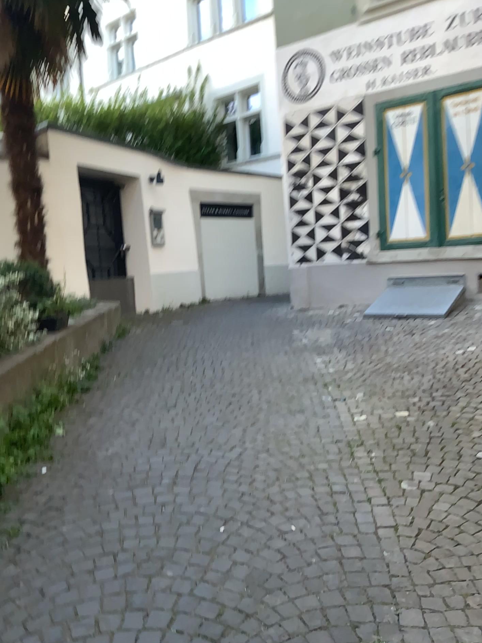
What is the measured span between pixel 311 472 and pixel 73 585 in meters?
1.27

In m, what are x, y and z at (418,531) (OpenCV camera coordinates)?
(0.71, 0.84, 2.21)

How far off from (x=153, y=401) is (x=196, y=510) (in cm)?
156

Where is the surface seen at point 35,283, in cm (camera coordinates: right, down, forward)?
(-163, -30, 432)

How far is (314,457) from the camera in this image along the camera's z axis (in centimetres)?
294

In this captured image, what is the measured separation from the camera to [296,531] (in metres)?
2.25

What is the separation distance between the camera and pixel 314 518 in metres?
2.34

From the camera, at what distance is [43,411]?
3.30 meters

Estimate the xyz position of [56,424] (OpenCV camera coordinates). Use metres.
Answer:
(-1.14, 0.63, 3.36)

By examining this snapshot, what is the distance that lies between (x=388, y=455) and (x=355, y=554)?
93 cm

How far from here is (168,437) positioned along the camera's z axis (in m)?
3.22

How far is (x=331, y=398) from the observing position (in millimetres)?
3924

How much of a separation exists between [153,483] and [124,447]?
1.59ft

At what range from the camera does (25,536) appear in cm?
226

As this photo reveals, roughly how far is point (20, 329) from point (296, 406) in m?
2.01

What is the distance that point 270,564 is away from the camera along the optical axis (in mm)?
2034

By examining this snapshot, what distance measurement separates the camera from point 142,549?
2.14 m

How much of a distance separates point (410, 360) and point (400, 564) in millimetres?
2826
